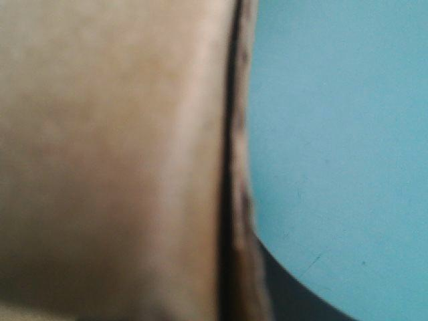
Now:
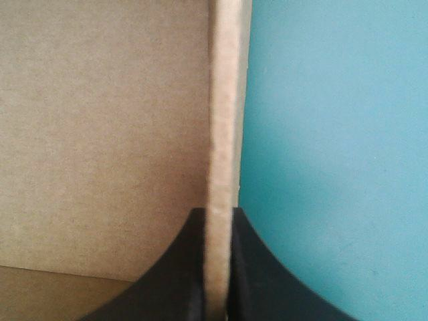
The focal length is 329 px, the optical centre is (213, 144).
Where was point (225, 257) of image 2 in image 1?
moved
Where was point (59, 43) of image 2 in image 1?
out of view
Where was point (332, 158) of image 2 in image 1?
[297, 86]
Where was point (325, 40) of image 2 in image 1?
[292, 9]
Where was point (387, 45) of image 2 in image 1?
[332, 13]
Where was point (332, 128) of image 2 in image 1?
[297, 67]
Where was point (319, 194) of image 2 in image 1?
[289, 111]
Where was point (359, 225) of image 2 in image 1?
[316, 132]
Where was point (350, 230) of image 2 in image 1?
[310, 135]
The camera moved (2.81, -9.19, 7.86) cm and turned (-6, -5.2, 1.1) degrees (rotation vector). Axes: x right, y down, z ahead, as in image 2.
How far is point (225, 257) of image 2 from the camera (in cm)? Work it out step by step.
In image 1: it moved, so can't triangulate
Depth by eye: about 8.2 cm
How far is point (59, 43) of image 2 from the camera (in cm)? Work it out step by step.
In image 1: out of view, so can't triangulate
Depth by eye: about 17.1 cm
